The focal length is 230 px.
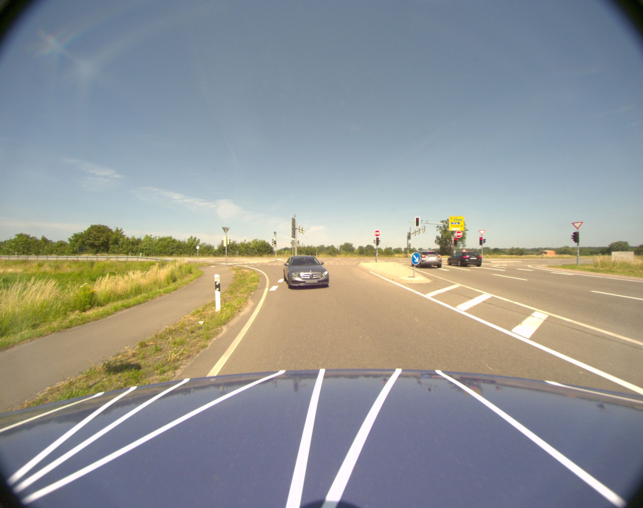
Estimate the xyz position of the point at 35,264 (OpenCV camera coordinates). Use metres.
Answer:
(-46.33, 1.30, 36.36)

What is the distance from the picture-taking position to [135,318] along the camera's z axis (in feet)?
23.1

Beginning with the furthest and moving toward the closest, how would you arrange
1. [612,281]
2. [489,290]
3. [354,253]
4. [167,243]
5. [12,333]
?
[167,243], [354,253], [612,281], [489,290], [12,333]

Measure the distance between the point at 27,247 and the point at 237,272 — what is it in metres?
91.7

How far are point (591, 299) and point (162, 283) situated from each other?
19.0m

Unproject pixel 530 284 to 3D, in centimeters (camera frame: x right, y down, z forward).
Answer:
(939, 124, 1021)

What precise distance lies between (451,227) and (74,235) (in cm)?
9618

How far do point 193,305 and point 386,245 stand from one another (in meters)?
53.3

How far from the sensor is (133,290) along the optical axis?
10343 mm

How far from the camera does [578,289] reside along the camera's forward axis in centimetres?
872

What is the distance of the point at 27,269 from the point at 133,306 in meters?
45.3

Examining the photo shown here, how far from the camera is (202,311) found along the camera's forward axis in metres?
7.28

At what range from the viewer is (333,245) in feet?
193

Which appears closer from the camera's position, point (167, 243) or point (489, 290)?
point (489, 290)

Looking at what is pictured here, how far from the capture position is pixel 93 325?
250 inches

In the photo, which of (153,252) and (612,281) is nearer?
(612,281)

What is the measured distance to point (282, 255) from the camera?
5864 centimetres

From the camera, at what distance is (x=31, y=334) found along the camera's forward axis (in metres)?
6.02

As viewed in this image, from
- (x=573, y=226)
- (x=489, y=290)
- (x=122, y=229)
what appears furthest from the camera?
(x=122, y=229)

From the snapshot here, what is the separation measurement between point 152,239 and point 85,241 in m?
21.2

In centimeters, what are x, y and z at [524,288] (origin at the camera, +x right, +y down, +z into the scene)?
(829, 130, 929)

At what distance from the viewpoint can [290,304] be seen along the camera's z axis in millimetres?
7599

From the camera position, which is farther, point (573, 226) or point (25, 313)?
point (573, 226)
